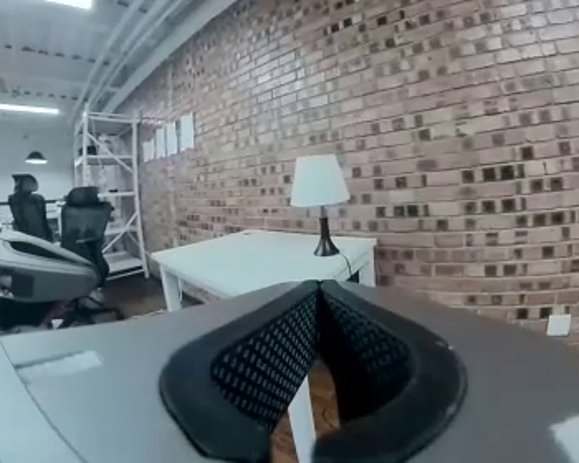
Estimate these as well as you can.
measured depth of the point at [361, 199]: 106.1 centimeters
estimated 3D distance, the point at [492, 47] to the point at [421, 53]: 28.4 centimeters
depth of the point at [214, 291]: 80.6 centimeters
